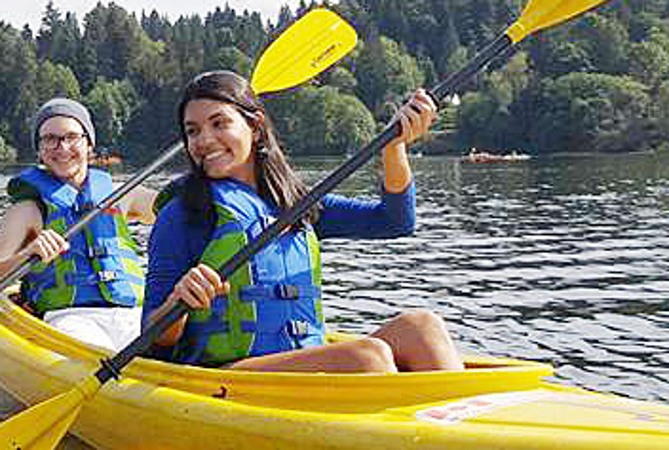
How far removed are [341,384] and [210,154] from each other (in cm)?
119

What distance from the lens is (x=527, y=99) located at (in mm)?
75689

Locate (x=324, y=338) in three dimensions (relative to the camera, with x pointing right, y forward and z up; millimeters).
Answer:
(-43, 5470, -477)

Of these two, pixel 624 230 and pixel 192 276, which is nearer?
pixel 192 276

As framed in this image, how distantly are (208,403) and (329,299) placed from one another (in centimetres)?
738

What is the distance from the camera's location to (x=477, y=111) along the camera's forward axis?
77943 millimetres

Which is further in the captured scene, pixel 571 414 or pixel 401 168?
pixel 401 168

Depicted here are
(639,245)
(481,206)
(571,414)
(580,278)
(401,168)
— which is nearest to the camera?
(571,414)

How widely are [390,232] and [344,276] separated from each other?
354 inches

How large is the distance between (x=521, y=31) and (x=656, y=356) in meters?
3.83

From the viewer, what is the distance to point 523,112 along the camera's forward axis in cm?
7555

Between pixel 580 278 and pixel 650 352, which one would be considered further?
pixel 580 278

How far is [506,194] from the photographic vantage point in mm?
30150

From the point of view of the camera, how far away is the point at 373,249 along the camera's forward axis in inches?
702

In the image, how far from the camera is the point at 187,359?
556 centimetres

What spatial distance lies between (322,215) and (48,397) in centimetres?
187

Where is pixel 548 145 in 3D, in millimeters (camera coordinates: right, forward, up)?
(12103, 72944, 4520)

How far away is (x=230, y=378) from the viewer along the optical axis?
5.09 metres

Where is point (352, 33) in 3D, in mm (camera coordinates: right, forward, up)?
(112, 7965, 1189)

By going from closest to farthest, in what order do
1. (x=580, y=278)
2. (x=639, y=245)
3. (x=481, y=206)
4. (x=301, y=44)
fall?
1. (x=301, y=44)
2. (x=580, y=278)
3. (x=639, y=245)
4. (x=481, y=206)

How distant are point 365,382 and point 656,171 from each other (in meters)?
38.9

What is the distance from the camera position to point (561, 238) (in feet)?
59.2

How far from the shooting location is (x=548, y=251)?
53.1 ft
